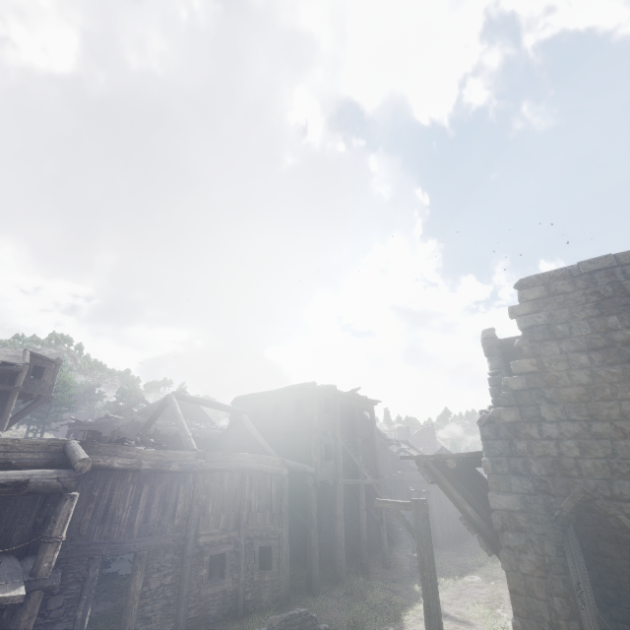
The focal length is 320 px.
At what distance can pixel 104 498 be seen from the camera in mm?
10844

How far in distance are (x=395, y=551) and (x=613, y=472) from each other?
21954 millimetres

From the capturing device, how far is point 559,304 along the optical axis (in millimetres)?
8688

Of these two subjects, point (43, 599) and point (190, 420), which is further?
point (190, 420)

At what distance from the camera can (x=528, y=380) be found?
855cm

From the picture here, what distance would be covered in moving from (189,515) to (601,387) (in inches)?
562

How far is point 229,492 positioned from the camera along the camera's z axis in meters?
14.0

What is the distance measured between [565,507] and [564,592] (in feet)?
5.62

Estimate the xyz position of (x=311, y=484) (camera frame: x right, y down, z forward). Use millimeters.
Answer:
(-191, 9434, 17500)

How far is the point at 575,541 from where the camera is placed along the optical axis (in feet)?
26.0

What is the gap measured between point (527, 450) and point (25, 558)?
551 inches

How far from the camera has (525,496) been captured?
7.79m

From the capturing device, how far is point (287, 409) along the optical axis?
844 inches

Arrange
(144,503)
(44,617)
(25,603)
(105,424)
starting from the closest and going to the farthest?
(25,603), (44,617), (144,503), (105,424)

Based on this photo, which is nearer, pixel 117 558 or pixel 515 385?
pixel 515 385

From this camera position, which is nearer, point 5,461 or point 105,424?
point 5,461

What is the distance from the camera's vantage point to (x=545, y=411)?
26.6ft

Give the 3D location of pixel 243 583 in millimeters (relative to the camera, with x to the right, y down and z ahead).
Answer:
(-2956, 11110, 13047)

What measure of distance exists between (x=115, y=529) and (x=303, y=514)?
12580 mm

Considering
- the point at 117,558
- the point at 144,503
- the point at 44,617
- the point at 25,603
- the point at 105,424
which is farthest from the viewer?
the point at 105,424

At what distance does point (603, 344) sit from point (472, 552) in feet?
83.8

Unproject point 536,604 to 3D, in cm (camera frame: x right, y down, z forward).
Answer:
(497, 649, 705)

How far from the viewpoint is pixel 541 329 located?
341 inches
